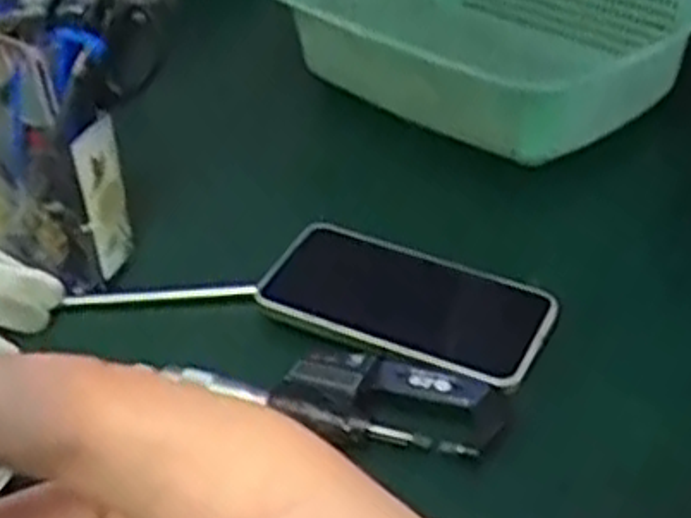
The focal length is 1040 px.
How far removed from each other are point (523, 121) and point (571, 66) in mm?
182

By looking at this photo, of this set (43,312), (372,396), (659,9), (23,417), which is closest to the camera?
(23,417)

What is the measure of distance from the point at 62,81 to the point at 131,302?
12.7 cm

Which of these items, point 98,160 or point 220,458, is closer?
point 220,458

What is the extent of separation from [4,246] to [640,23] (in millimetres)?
442

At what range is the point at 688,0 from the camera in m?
0.67

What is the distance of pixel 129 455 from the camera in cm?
15.1

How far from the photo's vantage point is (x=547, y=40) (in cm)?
79.1

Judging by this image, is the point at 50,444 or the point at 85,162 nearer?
the point at 50,444

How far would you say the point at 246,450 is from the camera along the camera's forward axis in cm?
15.6

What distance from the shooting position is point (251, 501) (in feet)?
0.50

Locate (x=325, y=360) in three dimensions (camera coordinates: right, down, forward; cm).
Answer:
(-1.0, 5.0, 51.5)

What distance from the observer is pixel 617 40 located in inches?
29.32

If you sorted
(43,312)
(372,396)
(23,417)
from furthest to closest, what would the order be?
(43,312), (372,396), (23,417)

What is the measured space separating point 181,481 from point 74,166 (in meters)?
0.42

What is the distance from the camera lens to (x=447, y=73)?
646 mm

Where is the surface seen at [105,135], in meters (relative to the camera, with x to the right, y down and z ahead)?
(-0.126, -0.065, 0.563)

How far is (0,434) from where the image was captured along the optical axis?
14.7 cm

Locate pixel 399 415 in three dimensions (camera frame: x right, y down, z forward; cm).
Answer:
(2.6, 7.6, 50.5)

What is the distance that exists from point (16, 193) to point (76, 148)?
4.7cm

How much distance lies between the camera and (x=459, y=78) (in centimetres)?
64.0

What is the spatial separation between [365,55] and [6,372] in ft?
1.88
